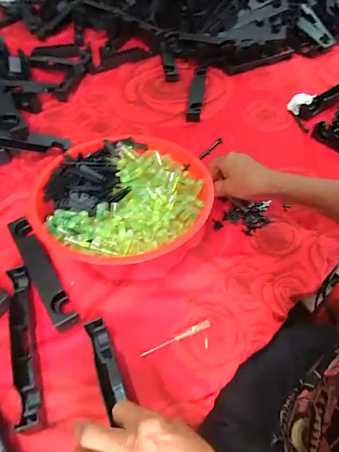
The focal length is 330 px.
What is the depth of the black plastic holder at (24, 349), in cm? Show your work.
Edges: (21, 266), (31, 430)
Real size ≈ 18.9 cm
Size in pixels = √((31 − 21)² + (430 − 266)²) = 164 px
Distance from the camera = focal length × real size / size in pixels = 330 × 18.9 / 164 = 38.0 cm
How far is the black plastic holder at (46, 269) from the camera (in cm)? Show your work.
Edges: (16, 220), (70, 328)
Real size ≈ 16.4 cm
Size in pixels = √((70 − 16)² + (328 − 220)²) = 121 px
Distance from the camera = focal length × real size / size in pixels = 330 × 16.4 / 121 = 44.7 cm
